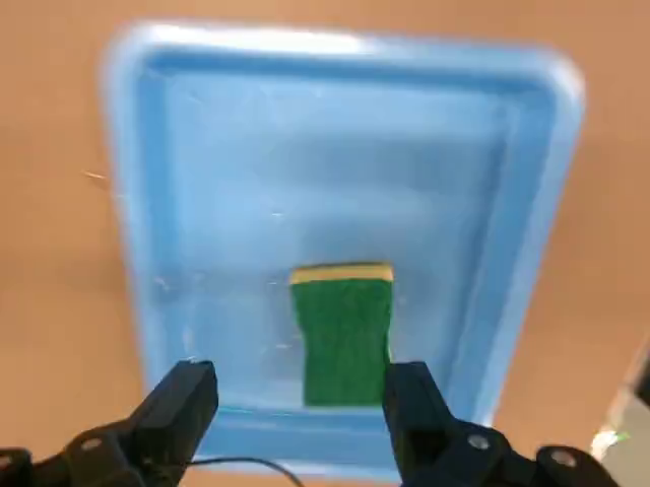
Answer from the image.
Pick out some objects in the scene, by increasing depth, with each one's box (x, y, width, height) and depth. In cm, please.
1. blue plastic tray: [105, 23, 478, 457], 26.0 cm
2. green sponge: [291, 264, 102, 143], 26.8 cm

